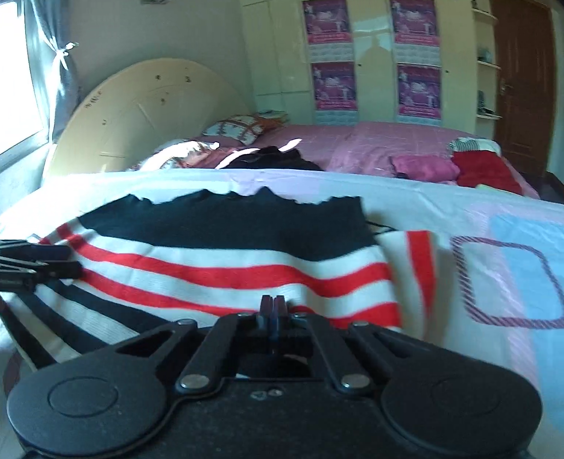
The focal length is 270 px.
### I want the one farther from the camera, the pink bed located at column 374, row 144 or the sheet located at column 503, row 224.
the pink bed

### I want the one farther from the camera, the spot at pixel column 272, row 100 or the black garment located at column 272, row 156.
the spot at pixel column 272, row 100

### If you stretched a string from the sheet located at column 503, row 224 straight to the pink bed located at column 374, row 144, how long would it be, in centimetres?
around 111.6cm

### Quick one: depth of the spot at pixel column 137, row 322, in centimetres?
around 16.6cm

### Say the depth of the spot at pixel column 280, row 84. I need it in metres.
around 2.303m

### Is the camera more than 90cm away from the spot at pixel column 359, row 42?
yes

